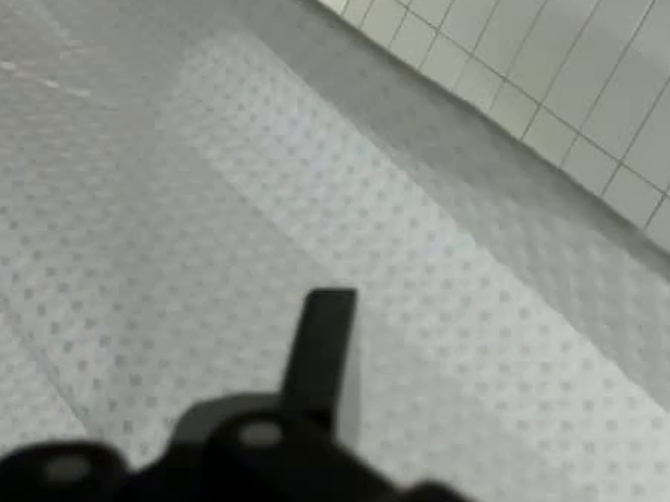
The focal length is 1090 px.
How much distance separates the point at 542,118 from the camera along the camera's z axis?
138.9 cm

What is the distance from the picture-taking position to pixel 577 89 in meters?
1.342

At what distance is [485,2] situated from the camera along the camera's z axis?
145.5cm

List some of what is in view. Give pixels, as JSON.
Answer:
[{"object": "curtain", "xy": [95, 205]}]

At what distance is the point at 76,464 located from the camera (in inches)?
4.38

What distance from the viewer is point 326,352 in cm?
13.7

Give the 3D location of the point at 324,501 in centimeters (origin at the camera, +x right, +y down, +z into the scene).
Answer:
(-0.1, 2.4, 10.4)

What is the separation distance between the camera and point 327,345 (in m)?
0.139

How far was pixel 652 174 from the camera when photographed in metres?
1.263

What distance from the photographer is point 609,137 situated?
1.306 metres
